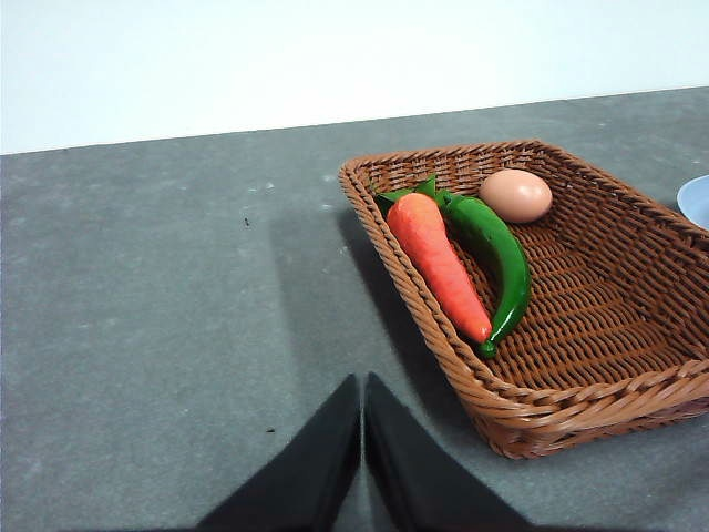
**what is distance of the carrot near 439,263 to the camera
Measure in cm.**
approximately 32.1 centimeters

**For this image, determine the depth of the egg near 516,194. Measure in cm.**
approximately 41.1 centimeters

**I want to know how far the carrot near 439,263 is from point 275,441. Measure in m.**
approximately 0.145 meters

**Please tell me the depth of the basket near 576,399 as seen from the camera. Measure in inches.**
approximately 7.6 inches

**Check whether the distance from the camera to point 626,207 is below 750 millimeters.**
yes

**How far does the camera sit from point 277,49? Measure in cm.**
approximately 67.6 centimeters

